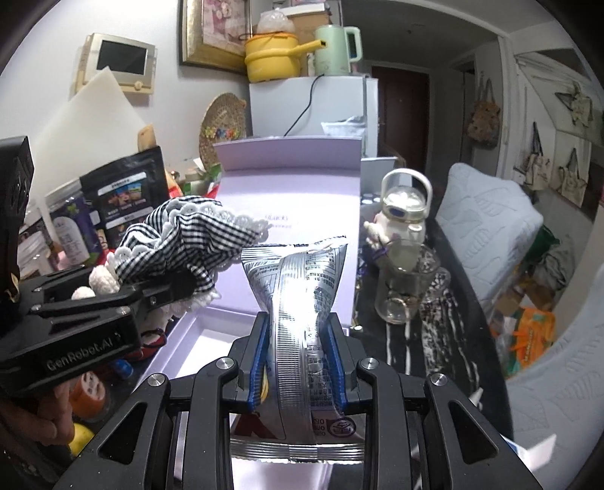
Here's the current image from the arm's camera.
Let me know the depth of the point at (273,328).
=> The point at (273,328) has a depth from the camera of 10.6 centimeters.
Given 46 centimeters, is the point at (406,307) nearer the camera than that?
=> Yes.
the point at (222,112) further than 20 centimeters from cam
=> Yes.
